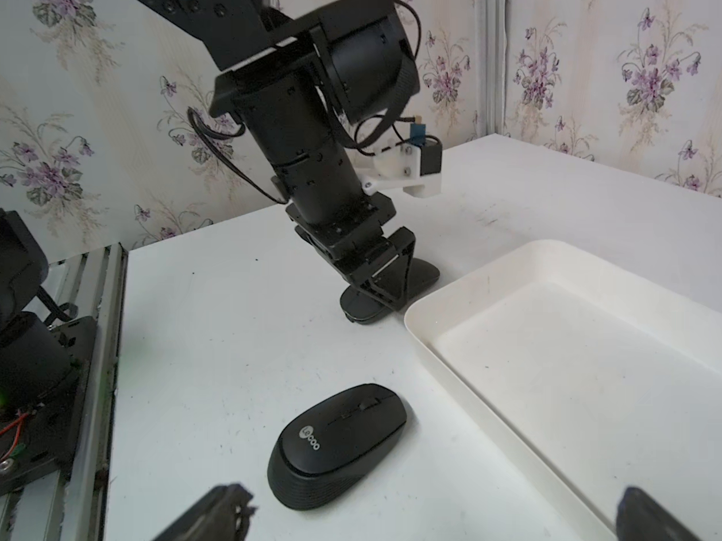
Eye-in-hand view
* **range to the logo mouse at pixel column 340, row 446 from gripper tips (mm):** 174
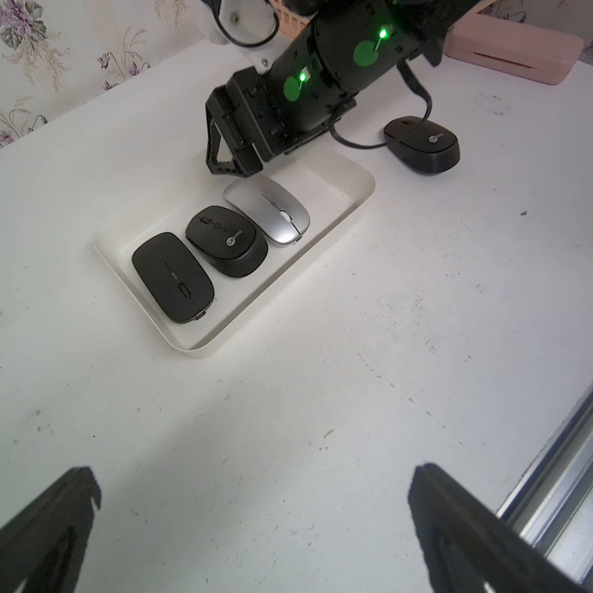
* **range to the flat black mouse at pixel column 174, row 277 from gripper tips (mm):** 266
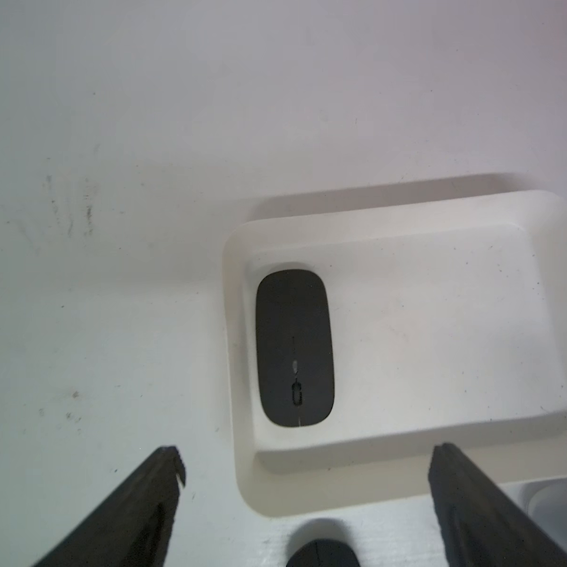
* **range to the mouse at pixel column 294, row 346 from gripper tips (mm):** 140
